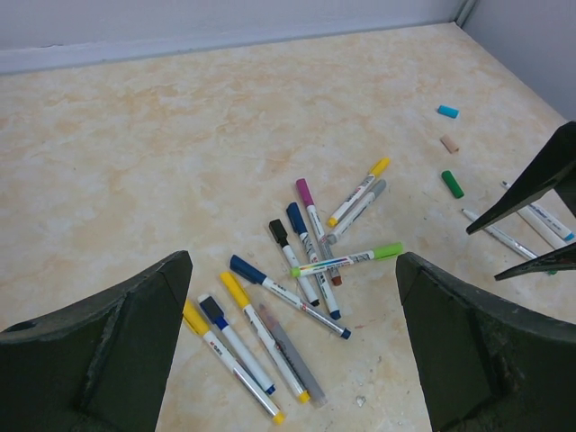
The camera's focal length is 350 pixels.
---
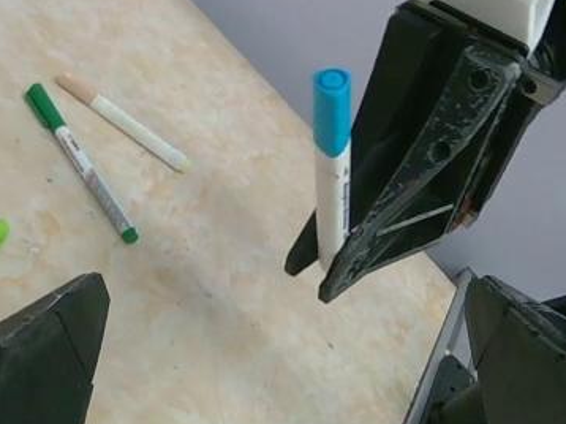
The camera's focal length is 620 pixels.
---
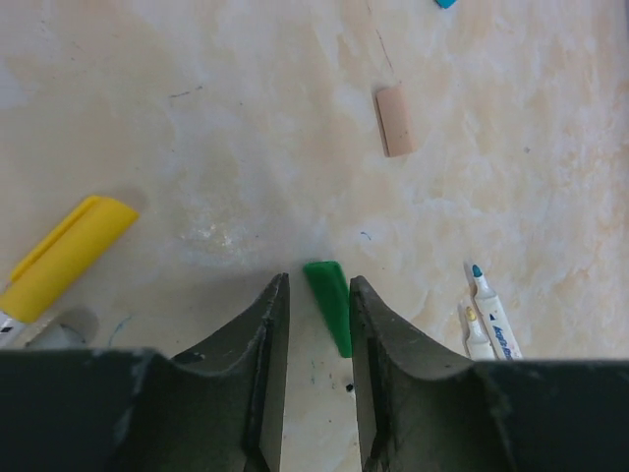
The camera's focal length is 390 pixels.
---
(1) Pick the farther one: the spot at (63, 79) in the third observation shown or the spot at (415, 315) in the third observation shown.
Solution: The spot at (415, 315) in the third observation shown.
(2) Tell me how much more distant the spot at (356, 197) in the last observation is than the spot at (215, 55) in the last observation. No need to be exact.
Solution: 0.04 m.
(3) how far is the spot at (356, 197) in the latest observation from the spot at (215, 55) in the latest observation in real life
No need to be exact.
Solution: 0.08 m.
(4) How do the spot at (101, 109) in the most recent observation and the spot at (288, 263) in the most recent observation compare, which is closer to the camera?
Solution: The spot at (101, 109) in the most recent observation.
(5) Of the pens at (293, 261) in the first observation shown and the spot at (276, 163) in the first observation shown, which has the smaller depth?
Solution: The pens at (293, 261) in the first observation shown.
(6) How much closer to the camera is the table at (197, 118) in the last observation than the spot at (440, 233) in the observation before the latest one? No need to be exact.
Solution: 0.17 m.
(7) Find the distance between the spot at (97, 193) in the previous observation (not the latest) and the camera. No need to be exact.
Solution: 0.43 m.
